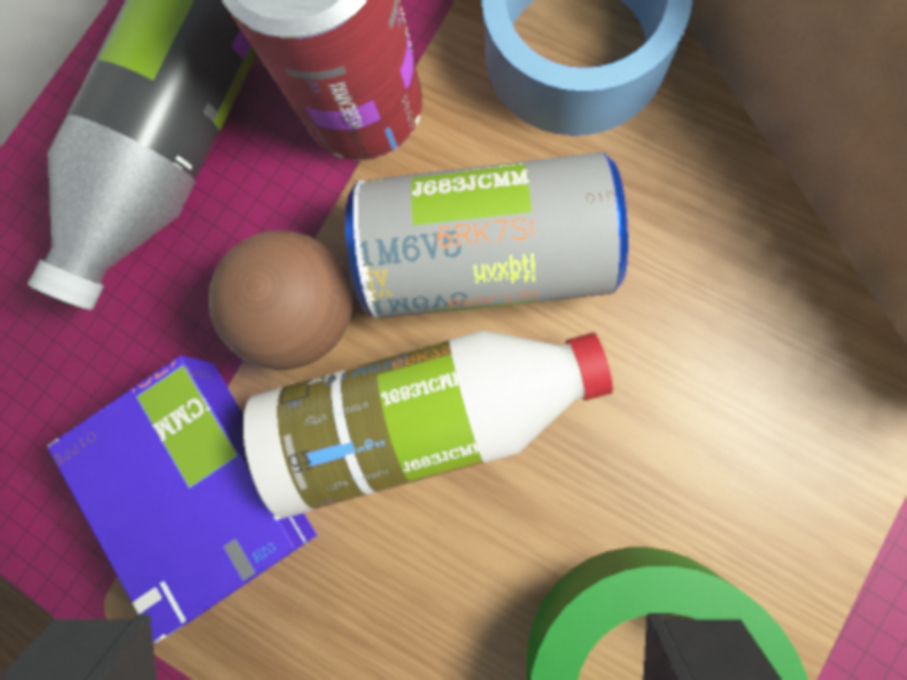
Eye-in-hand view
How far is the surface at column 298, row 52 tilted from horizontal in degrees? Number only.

90

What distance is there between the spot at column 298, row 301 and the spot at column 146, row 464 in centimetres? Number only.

11

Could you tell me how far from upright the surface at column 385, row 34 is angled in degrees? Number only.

0

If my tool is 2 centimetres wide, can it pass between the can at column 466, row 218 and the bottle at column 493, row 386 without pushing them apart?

no

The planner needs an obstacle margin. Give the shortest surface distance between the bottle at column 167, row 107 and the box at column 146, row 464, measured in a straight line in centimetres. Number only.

5

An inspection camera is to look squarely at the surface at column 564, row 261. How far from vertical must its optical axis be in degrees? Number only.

41

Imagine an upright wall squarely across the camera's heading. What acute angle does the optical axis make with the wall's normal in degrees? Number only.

81

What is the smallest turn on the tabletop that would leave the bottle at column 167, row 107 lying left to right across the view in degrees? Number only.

67

